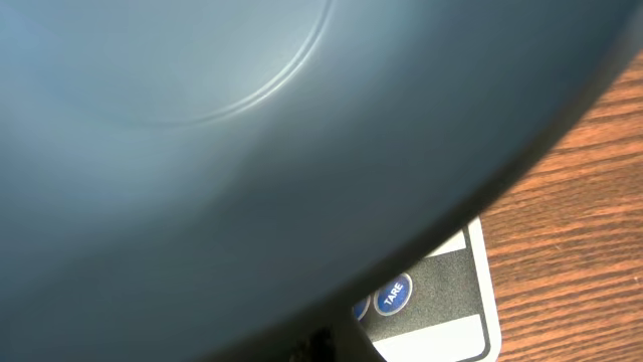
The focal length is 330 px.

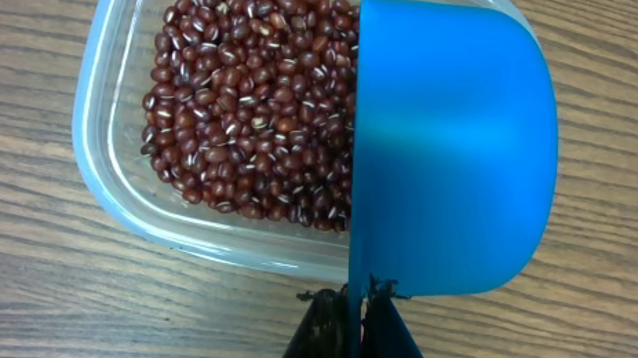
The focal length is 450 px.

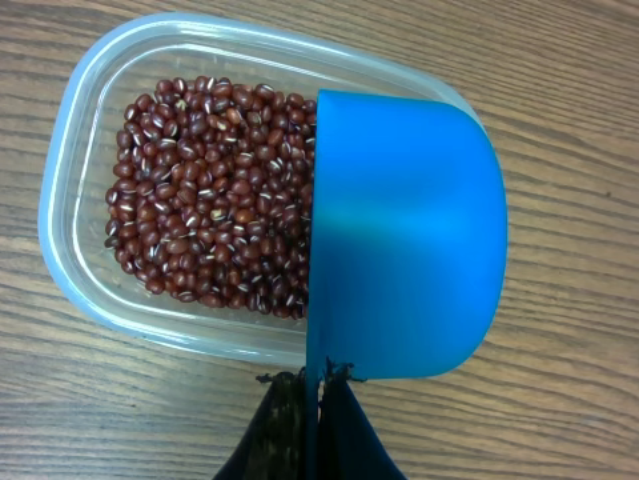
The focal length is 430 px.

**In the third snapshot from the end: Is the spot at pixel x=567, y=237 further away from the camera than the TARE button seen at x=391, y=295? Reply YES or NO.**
YES.

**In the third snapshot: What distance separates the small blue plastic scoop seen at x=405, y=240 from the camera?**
Approx. 0.119 metres.

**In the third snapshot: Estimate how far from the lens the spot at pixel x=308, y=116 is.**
Approx. 0.181 metres.

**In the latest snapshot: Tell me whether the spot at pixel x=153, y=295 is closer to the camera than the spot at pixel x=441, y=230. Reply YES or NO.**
NO.

